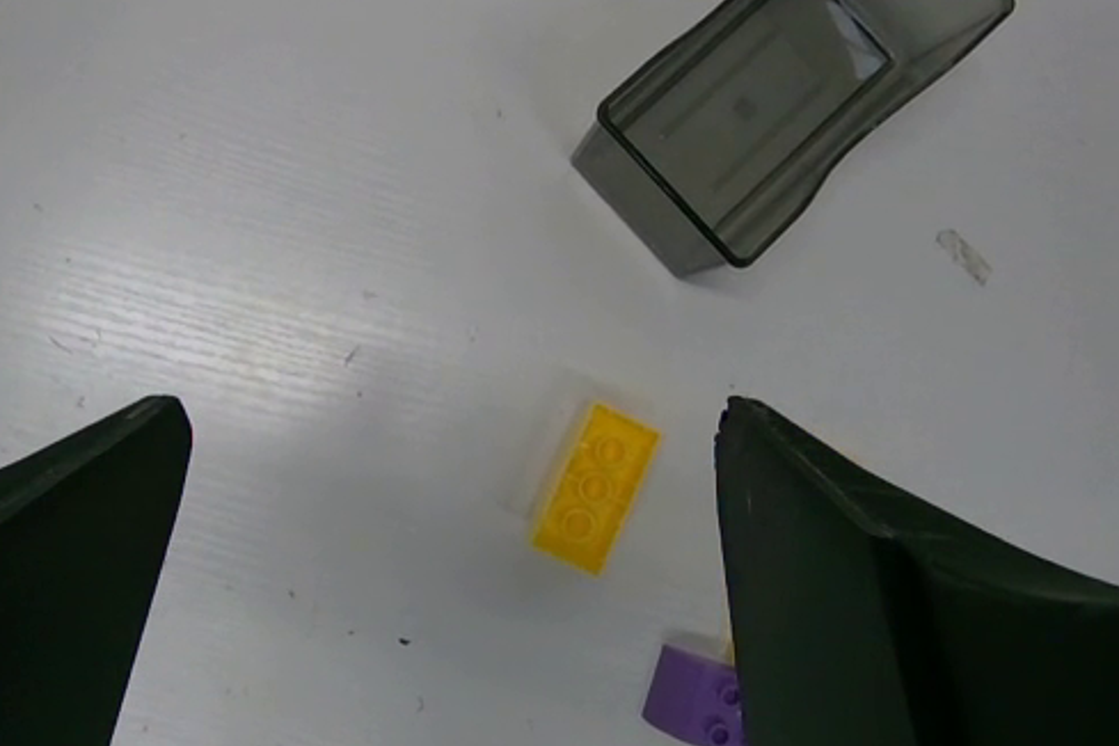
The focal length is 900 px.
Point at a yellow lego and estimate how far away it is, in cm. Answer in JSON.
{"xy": [600, 474], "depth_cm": 35.3}
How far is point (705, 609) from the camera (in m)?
0.38
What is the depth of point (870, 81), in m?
0.40
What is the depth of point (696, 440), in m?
0.38
